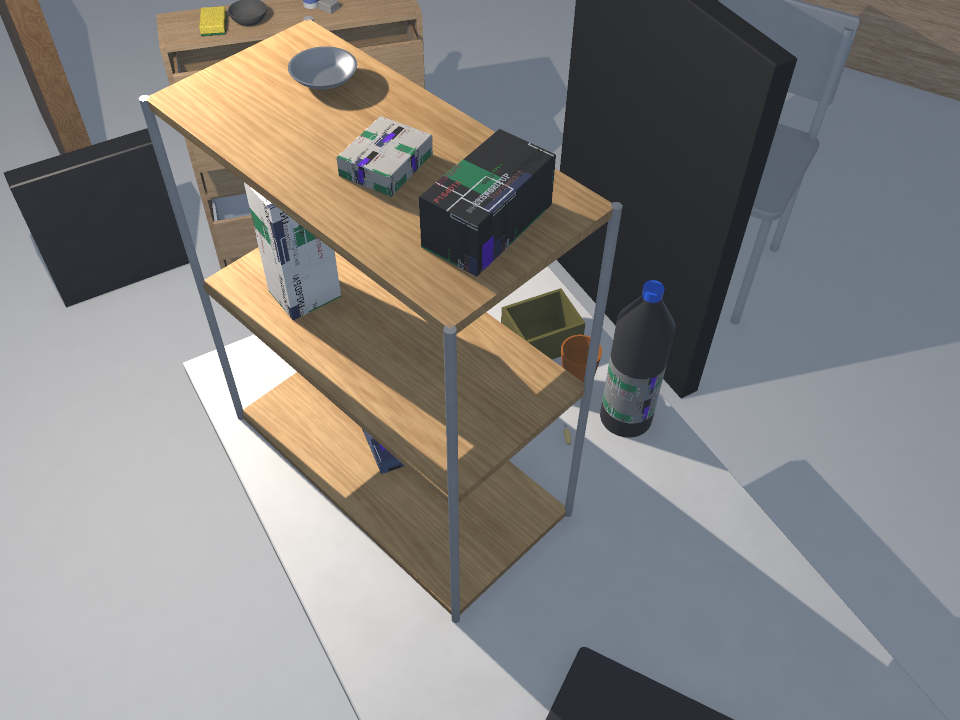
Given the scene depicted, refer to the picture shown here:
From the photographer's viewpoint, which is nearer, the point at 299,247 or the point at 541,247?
the point at 541,247

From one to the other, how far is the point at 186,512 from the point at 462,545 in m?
1.346

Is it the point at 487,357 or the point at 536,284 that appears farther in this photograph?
the point at 536,284

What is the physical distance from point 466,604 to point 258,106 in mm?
739

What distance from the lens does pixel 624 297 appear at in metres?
2.865

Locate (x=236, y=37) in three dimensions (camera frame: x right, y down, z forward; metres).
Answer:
(-0.634, -0.839, 2.489)

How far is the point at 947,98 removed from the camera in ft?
12.399

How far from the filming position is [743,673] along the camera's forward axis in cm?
133.2

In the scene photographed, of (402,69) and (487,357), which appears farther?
(402,69)

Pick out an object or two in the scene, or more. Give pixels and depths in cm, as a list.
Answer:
- bottle (637,363): 144.0 cm
- box (385,155): 101.5 cm

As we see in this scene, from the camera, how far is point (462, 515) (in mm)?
1472

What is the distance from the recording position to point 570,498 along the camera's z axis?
144.7cm

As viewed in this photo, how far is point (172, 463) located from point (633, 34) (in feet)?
5.449

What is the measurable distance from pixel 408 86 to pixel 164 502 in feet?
5.784

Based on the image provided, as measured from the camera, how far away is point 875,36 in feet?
12.351

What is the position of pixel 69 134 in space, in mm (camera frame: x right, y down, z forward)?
(-1252, -688, 2919)

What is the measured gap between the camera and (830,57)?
2.669m

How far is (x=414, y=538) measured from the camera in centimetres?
144.6
